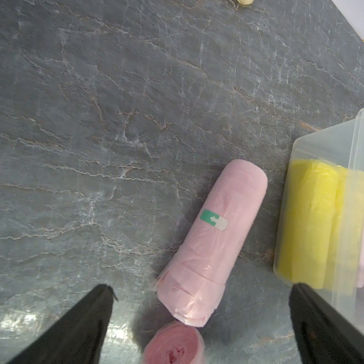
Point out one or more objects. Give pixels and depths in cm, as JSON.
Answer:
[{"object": "green arrow sticker", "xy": [214, 219], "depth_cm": 18.0}]

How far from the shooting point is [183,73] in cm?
21.0

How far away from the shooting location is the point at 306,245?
21.3 cm

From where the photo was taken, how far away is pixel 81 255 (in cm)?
18.0

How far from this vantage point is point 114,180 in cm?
18.9

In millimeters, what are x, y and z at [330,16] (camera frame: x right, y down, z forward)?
(227, -237, 293)

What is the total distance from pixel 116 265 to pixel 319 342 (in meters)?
0.161

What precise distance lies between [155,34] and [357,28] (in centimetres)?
35.9

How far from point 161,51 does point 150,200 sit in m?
0.138

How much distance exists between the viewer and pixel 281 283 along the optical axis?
0.260m

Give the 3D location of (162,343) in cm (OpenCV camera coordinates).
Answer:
(-1.6, 13.1, 18.1)

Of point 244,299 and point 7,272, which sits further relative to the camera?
point 244,299

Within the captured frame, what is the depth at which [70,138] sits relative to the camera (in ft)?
0.582

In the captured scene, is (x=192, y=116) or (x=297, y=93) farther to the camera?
(x=297, y=93)

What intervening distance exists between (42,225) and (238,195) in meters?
0.163

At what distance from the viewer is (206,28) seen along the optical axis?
21.9 cm

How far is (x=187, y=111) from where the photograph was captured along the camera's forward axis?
0.212 metres

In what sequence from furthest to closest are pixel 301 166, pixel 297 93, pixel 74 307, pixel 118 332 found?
1. pixel 297 93
2. pixel 301 166
3. pixel 118 332
4. pixel 74 307
